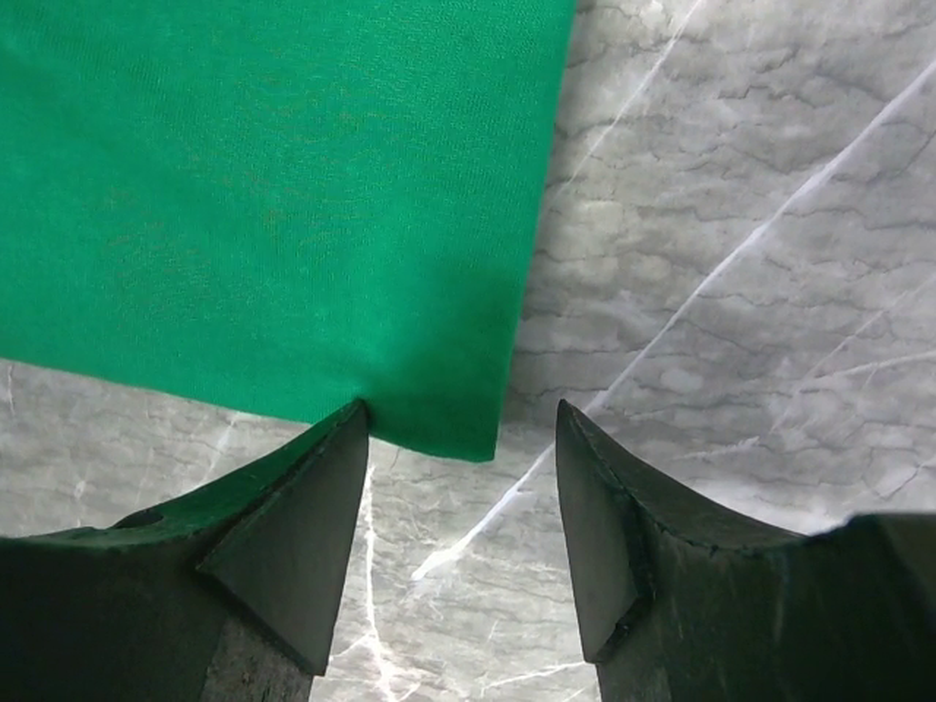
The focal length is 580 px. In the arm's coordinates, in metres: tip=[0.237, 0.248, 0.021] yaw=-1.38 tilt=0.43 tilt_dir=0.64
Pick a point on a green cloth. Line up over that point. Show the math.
Green cloth: at (271, 204)
Where the gripper would land: (463, 409)
Offset right in the image: about -0.045 m
Offset up in the image: about 0.053 m
Image right, in the arm's axes = (cos(yaw), sin(yaw)) = (cos(-1.38), sin(-1.38)) = (0.190, -0.982)
Image up, in the arm's axes = (-sin(yaw), cos(yaw)) = (0.982, 0.190)
Move = offset right * image right + offset up * image up = -0.045 * (0.190, -0.982) + 0.053 * (0.982, 0.190) = (0.043, 0.054) m
New position = tip + move = (0.237, 0.248) + (0.043, 0.054) = (0.280, 0.302) m
Length of the move = sqrt(0.043^2 + 0.054^2) = 0.069 m
Lined up to begin with (within 0.02 m)? 0.069 >= 0.02, so no
